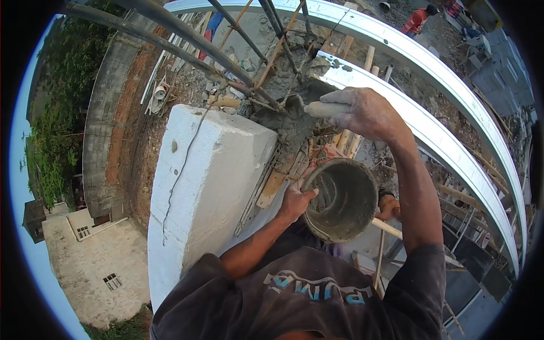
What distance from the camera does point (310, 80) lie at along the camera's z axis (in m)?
0.340

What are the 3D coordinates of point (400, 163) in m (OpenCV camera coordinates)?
(0.193, -0.002, 0.220)

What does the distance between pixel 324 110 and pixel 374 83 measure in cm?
14.3

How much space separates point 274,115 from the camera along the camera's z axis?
0.437 meters

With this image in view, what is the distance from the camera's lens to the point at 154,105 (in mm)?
3790

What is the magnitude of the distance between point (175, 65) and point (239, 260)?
18.197ft

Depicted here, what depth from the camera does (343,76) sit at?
1.037 feet

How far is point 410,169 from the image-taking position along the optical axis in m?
0.203

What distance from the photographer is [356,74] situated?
12.16 inches

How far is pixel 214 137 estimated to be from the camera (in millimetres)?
195

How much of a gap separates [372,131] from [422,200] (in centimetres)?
13.8

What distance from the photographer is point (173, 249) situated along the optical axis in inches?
9.38

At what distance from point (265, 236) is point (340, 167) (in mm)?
368

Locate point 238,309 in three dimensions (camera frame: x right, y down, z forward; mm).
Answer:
(-49, 189, 165)

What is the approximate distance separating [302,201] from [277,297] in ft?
0.827

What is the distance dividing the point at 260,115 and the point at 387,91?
1.057 ft

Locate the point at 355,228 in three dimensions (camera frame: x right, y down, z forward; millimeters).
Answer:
(273, 217, 529)

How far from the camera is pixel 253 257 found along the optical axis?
0.372 meters
